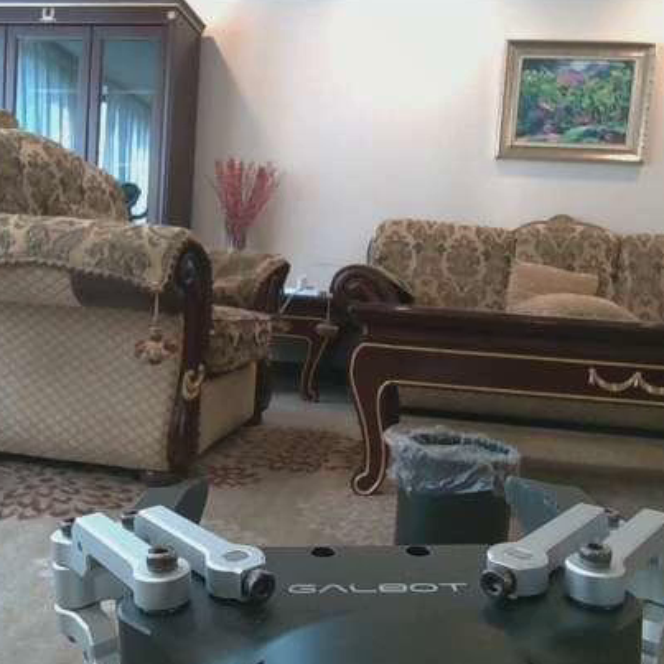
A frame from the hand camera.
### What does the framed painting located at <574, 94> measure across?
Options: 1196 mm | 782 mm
782 mm

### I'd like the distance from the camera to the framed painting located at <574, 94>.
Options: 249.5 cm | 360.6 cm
360.6 cm

